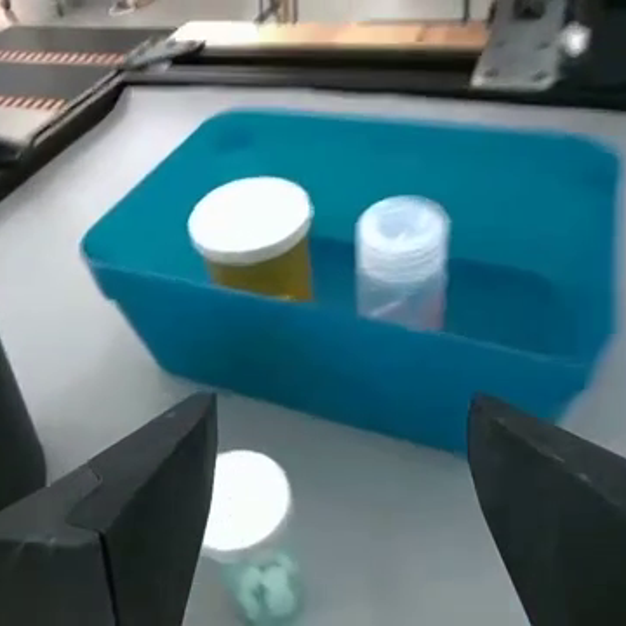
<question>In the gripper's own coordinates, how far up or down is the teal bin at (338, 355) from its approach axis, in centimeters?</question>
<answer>2.0 cm down</answer>
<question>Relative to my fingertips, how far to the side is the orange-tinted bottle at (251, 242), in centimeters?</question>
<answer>2.5 cm to the left</answer>
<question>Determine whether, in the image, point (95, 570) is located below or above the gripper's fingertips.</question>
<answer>below</answer>
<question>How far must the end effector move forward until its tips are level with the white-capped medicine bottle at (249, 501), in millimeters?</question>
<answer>approximately 15 mm</answer>
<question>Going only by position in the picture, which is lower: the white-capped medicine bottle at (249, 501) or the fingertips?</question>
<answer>the white-capped medicine bottle at (249, 501)</answer>
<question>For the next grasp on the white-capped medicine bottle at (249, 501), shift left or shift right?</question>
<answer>left</answer>
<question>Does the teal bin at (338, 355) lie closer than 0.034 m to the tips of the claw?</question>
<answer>nope</answer>
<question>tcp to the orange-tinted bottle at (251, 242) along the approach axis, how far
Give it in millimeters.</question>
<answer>approximately 100 mm</answer>
